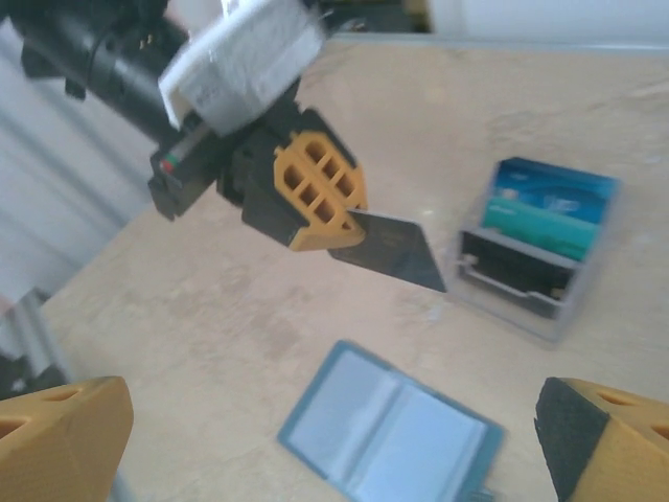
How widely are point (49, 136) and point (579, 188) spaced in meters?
0.713

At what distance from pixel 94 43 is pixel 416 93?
491 mm

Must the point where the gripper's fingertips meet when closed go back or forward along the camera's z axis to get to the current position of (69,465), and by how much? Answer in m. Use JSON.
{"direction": "back", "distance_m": 0.019}

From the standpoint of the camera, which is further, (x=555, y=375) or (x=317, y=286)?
(x=317, y=286)

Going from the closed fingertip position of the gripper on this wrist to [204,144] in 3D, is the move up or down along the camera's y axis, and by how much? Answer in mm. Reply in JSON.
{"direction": "up", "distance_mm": 80}

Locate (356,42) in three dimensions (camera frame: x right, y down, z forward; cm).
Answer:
(4.7, -38.9, 77.4)

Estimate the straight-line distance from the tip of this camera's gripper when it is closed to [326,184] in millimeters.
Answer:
131

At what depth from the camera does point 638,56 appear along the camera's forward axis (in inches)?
18.69

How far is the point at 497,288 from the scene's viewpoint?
34.2 centimetres

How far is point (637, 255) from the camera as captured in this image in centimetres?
34.1

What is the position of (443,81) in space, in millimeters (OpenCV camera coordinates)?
(162, -242, 593)

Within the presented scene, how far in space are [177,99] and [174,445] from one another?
36.0 cm

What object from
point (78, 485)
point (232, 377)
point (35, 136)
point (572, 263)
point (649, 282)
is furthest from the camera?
point (35, 136)

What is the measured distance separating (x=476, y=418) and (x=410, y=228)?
0.195 m

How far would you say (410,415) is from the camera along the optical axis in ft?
1.079

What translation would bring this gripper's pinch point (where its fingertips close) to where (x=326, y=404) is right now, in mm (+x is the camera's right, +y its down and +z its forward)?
(-5, 104, 271)

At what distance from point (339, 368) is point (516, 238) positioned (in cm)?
19.4

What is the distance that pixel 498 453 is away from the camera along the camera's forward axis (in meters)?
0.295

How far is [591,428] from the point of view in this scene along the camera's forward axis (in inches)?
3.00

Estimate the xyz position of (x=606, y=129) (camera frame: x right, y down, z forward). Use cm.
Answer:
(29.0, -12.6, 43.0)

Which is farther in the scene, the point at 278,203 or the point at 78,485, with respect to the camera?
the point at 278,203

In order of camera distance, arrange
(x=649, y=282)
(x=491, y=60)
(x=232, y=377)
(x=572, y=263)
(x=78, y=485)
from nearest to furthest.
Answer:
(x=78, y=485) → (x=572, y=263) → (x=649, y=282) → (x=232, y=377) → (x=491, y=60)

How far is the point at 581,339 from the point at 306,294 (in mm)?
261

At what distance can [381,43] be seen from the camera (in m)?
0.734

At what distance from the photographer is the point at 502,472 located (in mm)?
288

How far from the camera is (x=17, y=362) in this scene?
43.0 cm
